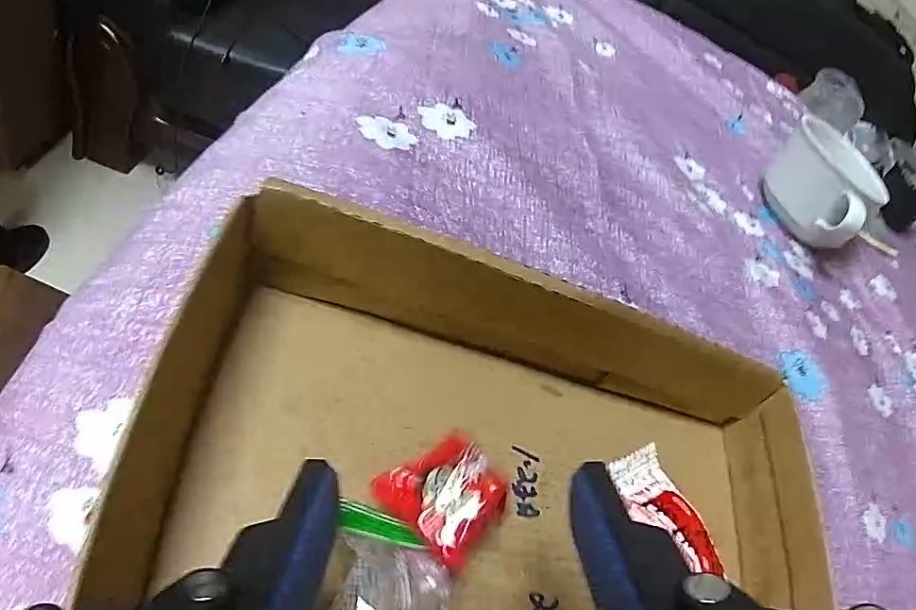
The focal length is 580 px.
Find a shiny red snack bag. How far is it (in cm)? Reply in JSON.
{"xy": [449, 491], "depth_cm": 15.0}
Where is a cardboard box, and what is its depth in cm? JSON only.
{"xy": [344, 333], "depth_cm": 17.9}
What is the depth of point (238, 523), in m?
0.135
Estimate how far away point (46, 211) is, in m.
1.011
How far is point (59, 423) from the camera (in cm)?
13.3
